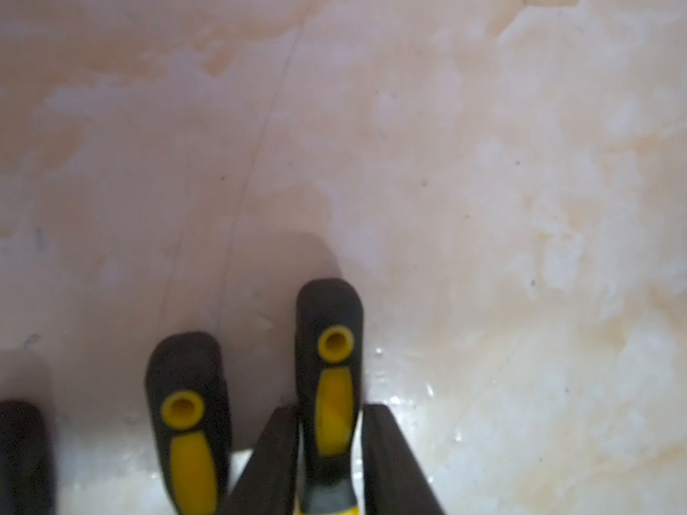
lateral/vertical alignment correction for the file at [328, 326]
right 0.000 m and up 0.033 m
